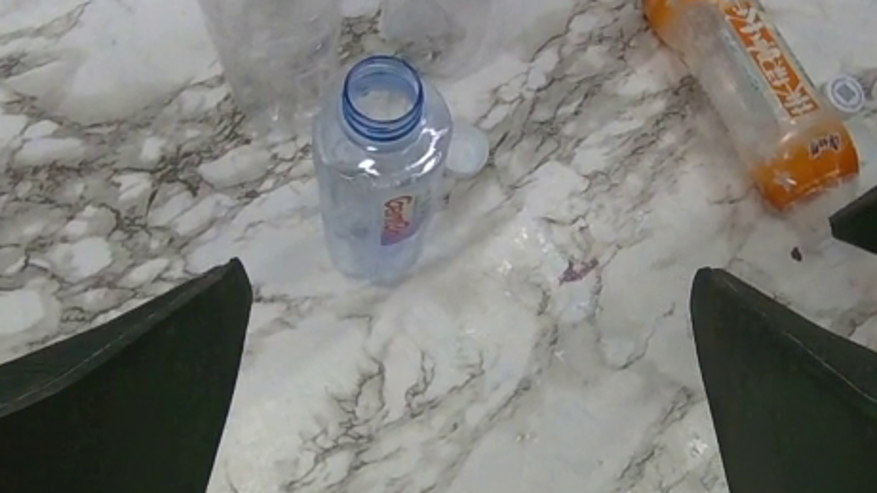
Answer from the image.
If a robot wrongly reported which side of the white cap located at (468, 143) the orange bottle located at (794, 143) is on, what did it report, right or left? Left
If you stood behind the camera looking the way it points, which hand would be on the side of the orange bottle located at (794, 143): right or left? Right
